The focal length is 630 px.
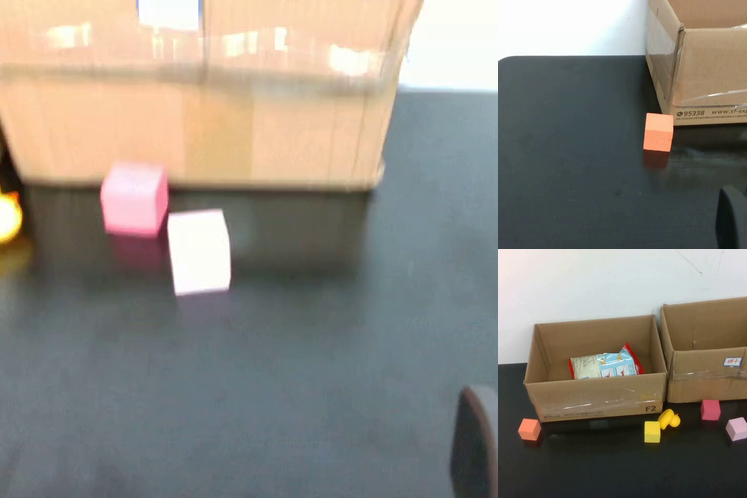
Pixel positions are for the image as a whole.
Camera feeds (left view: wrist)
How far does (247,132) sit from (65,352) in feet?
0.688

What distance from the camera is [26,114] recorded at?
0.466m

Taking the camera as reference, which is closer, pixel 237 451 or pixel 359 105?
pixel 237 451

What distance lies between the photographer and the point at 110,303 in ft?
1.353

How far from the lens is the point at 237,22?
0.399 meters

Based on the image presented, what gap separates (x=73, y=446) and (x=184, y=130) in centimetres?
24.5

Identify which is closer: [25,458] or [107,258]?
[25,458]

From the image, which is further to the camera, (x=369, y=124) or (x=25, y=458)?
(x=369, y=124)

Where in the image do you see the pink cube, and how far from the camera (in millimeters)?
(135,198), 455 millimeters

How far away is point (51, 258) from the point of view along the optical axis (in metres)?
0.443

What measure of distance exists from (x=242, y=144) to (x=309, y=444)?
24.0 centimetres

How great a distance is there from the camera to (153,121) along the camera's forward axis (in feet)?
1.542

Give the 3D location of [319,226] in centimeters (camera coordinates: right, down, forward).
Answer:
(5.4, -1.7, 48.6)

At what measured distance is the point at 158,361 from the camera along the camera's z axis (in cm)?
37.8

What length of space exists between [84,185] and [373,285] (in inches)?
9.59

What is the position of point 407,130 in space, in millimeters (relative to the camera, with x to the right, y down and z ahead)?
(149, -111, 596)

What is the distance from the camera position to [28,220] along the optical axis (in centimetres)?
47.1

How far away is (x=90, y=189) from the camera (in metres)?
0.507
